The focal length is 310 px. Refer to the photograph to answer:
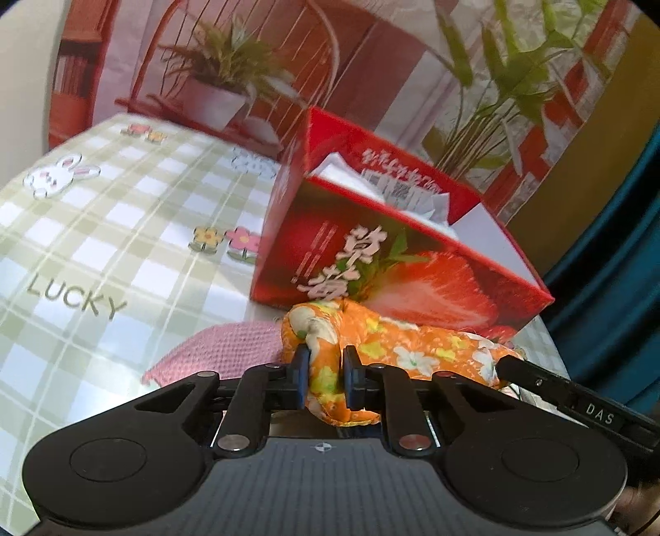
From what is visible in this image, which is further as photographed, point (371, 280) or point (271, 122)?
point (271, 122)

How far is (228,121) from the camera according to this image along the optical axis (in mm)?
557

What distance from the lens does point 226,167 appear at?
1.340 ft

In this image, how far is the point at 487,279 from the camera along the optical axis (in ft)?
0.814

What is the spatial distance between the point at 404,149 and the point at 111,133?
538 millimetres

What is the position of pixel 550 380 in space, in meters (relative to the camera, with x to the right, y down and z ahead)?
(0.155, 0.071, 0.158)

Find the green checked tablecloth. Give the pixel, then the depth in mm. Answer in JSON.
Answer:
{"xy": [103, 248], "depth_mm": 222}

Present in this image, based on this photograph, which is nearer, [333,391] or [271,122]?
[333,391]

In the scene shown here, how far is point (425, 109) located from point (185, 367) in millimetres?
586

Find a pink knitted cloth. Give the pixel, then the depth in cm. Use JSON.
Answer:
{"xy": [223, 346], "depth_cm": 18.7}

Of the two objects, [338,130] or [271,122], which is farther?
[271,122]

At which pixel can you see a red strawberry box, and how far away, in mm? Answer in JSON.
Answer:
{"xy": [413, 280], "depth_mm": 248}

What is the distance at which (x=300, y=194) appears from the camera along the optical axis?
0.196m

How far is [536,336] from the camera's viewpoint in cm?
48.9

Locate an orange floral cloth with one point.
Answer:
(396,342)

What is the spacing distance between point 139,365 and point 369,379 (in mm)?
165

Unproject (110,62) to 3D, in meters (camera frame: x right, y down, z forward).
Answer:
(-0.498, -0.501, 0.447)

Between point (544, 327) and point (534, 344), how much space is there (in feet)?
0.396

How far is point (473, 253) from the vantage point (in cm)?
23.0

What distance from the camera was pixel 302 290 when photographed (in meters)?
0.253

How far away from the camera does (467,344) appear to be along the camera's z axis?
202mm
